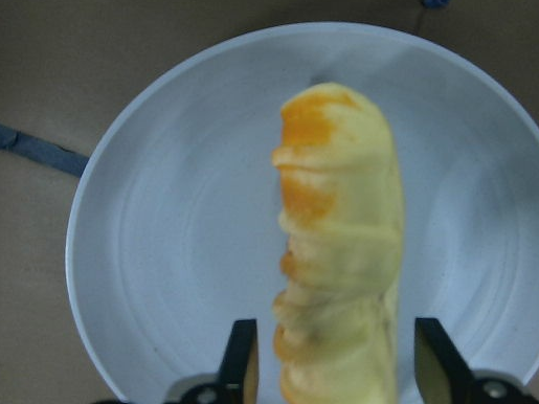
What is the depth value of the bread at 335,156? Tell me briefly. Answer: The depth of the bread is 15.4 centimetres.
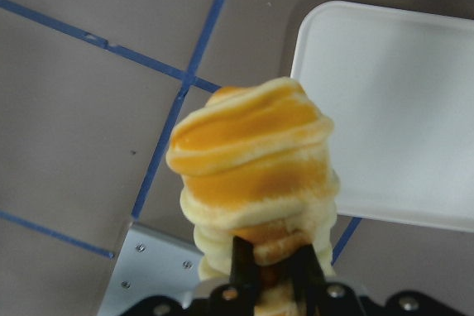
What is the depth value of the cream-white rectangular tray at 409,83? Answer in a sentence. Answer: The depth of the cream-white rectangular tray at 409,83 is 38.2 centimetres.
